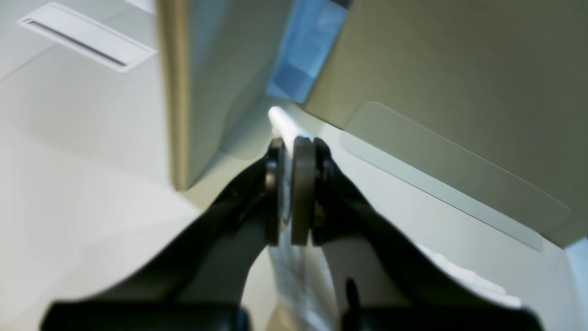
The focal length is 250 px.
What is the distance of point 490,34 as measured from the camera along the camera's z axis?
1.252 feet

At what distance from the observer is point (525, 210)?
0.572 m

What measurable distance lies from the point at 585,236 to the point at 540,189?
0.192 metres

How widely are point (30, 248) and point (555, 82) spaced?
0.757 metres

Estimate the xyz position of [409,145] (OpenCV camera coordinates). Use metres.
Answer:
(0.251, -0.050, 0.563)

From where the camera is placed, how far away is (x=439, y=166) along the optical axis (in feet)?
1.877

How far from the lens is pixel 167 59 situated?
0.669 ft

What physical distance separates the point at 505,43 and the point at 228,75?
1.390 ft

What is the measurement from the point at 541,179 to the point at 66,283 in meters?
0.798

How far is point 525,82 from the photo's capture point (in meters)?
0.409

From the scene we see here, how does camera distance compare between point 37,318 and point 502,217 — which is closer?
point 37,318

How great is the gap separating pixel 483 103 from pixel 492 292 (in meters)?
0.351

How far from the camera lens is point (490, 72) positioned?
418 millimetres

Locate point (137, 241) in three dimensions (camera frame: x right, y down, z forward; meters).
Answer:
(-0.202, 0.092, 0.311)

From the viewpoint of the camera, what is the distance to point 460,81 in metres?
0.442

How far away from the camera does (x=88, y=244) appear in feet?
0.955

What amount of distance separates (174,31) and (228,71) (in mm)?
122

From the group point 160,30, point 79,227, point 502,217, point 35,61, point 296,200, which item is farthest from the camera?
point 502,217

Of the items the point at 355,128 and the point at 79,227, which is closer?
the point at 79,227

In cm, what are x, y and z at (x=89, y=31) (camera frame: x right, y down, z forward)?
(-43.1, -28.1, 50.6)

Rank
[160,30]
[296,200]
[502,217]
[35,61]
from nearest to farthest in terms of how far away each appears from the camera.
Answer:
[296,200] → [160,30] → [35,61] → [502,217]

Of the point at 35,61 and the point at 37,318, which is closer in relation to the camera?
the point at 37,318

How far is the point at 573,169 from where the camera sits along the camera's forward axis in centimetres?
47.5
